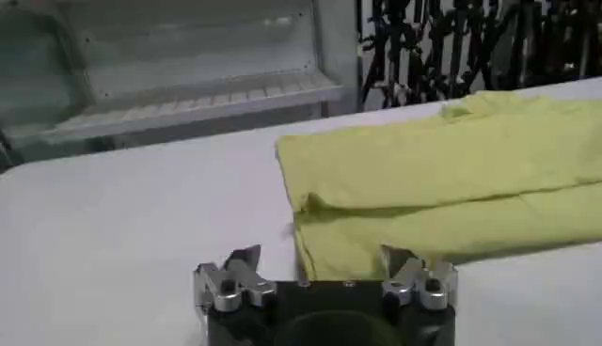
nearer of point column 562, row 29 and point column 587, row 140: Point column 587, row 140
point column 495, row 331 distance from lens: 178 mm
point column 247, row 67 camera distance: 1234 mm
